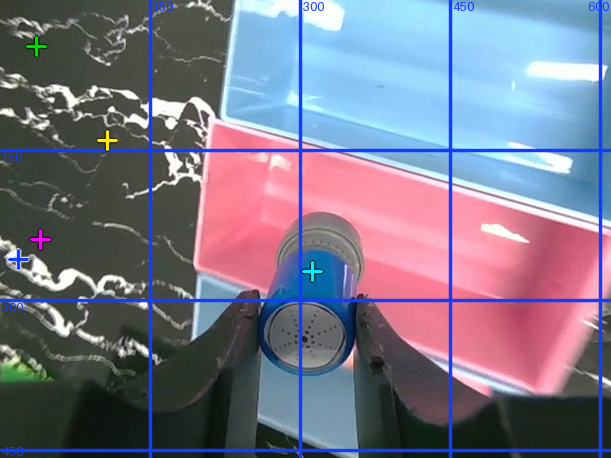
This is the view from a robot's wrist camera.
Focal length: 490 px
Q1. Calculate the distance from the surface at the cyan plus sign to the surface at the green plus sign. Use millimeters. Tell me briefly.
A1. They're about 286 mm apart.

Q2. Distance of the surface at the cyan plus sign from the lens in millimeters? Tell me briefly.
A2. Around 133 mm.

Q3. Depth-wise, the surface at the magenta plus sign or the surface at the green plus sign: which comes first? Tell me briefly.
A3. The surface at the green plus sign is nearer the lens.

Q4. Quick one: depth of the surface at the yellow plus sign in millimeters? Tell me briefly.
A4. It's 321 mm away.

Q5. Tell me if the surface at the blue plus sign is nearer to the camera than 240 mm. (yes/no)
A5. No.

